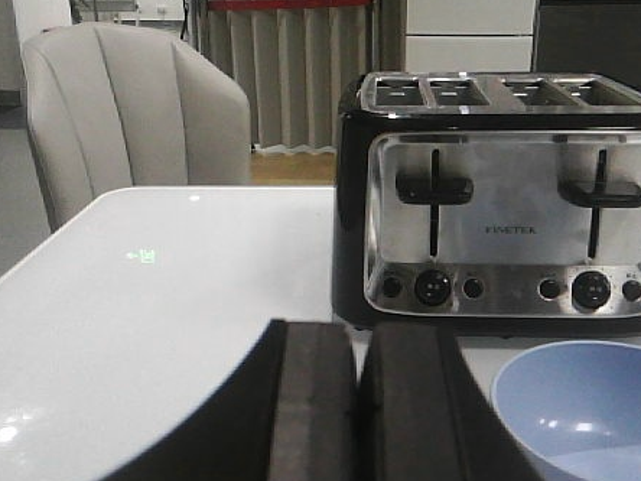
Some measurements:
the blue bowl at x=630, y=434 → the spot at x=445, y=418 length: 37 cm
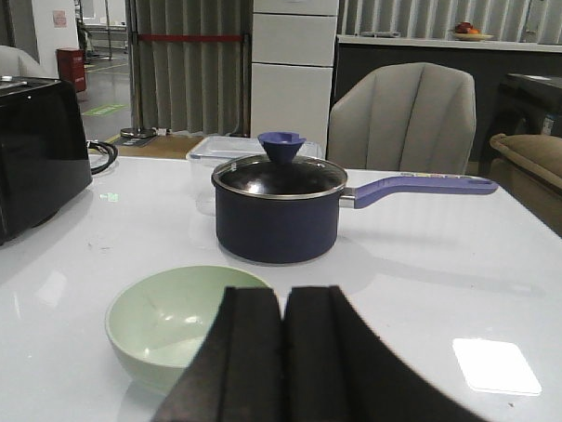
the green bowl at x=169, y=322 → the spot at x=323, y=312 length: 36 cm
